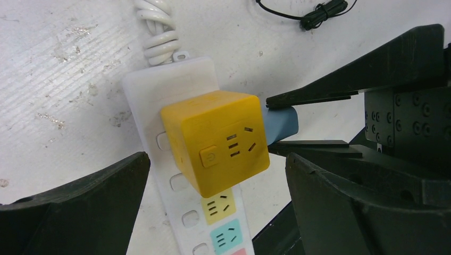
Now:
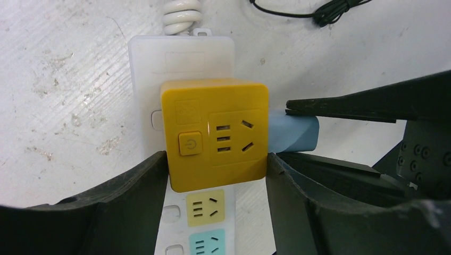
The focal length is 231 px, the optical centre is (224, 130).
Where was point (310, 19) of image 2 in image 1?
[299, 22]
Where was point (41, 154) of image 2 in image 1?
[52, 122]
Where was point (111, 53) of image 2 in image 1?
[134, 29]
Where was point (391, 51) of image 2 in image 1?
[353, 57]
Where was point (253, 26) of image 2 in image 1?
[255, 23]
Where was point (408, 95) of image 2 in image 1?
moved
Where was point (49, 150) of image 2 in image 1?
[61, 118]
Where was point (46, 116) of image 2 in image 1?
[63, 82]
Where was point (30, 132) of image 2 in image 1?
[43, 97]
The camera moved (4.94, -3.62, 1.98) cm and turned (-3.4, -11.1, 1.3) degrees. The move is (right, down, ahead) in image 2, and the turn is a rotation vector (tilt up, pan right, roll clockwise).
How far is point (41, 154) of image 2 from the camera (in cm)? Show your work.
Match in image 1: (52, 122)
Lens distortion: small
With the camera's turn undone = (52, 122) rotated by (3.4, 11.1, -1.3) degrees = (113, 113)
Parallax in x = 113 - 41 = 72 px
Pixels from centre = 113 - 224 = -111 px
Depth = (focal length · move right - pixels from centre · move ahead) / parallax = (231 · 4.94 - (-111) · 1.98) / 72 = (1141.14 - (-219.78)) / 72 = 1360.92 / 72 = 18.9 cm
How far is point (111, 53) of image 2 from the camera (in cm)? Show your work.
Match in image 1: (134, 29)
Lens distortion: small
With the camera's turn undone = (134, 29) rotated by (3.4, 11.1, -1.3) degrees = (179, 20)
Parallax in x = 179 - 111 = 68 px
Pixels from centre = 179 - 224 = -45 px
Depth = (focal length · move right - pixels from centre · move ahead) / parallax = (231 · 4.94 - (-45) · 1.98) / 68 = (1141.14 - (-89.1)) / 68 = 1230.24 / 68 = 18.1 cm
